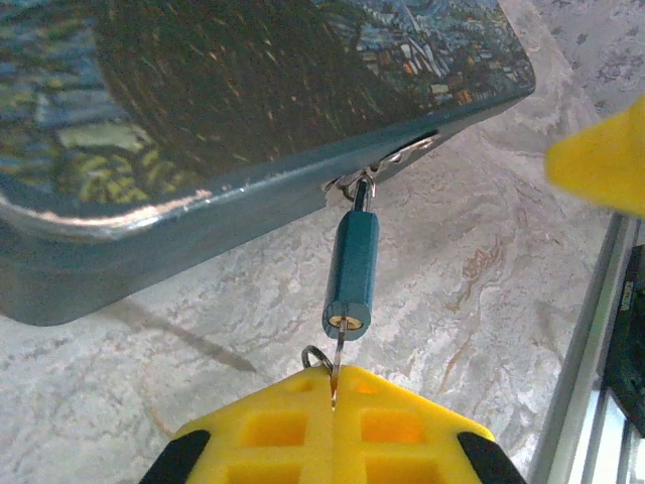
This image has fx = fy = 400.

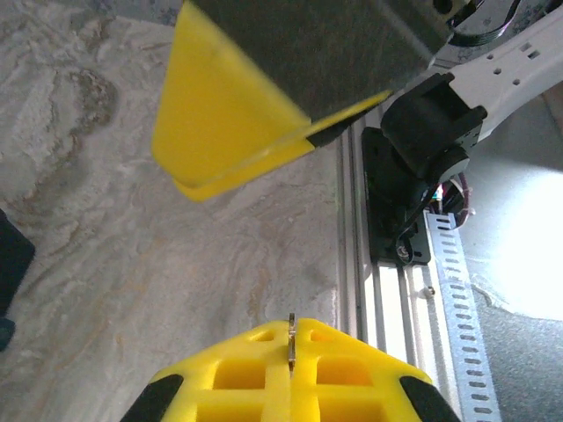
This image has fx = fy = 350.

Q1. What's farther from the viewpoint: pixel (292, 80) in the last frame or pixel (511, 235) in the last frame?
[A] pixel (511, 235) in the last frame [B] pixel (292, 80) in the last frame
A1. [A] pixel (511, 235) in the last frame

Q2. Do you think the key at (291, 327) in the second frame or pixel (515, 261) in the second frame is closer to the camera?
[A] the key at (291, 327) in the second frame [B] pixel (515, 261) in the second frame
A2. [A] the key at (291, 327) in the second frame

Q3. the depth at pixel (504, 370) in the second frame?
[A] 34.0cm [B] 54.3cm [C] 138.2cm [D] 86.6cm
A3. [A] 34.0cm

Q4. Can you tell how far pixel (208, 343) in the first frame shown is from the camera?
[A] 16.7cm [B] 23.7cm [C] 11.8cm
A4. [C] 11.8cm

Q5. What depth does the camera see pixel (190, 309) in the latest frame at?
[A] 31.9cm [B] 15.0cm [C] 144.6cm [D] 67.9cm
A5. [A] 31.9cm

